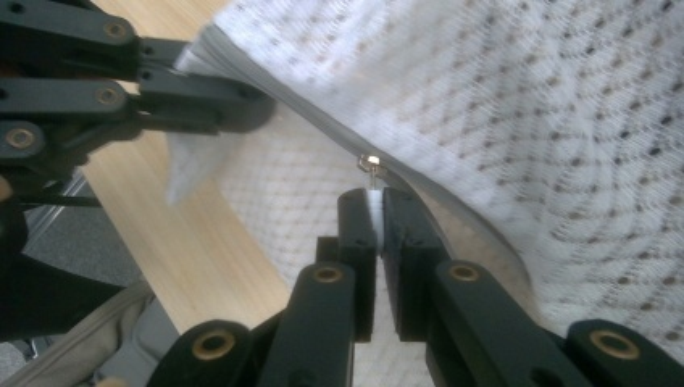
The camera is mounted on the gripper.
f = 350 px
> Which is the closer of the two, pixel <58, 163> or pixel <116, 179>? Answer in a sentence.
Between pixel <58, 163> and pixel <116, 179>, the one that comes first in depth is pixel <58, 163>.
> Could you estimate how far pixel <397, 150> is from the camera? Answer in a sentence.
The range from the camera to pixel <397, 150> is 11.0cm.
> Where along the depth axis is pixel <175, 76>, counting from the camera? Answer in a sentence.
Looking through the camera, pixel <175, 76> is about 10.0cm away.
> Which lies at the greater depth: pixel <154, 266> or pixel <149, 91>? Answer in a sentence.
Given pixel <154, 266> and pixel <149, 91>, the farther one from the lens is pixel <154, 266>.
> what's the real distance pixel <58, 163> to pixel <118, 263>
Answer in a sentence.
The estimated distance from pixel <118, 263> to pixel <58, 163> is 123.9cm.
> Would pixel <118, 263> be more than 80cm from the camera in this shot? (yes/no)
Yes.
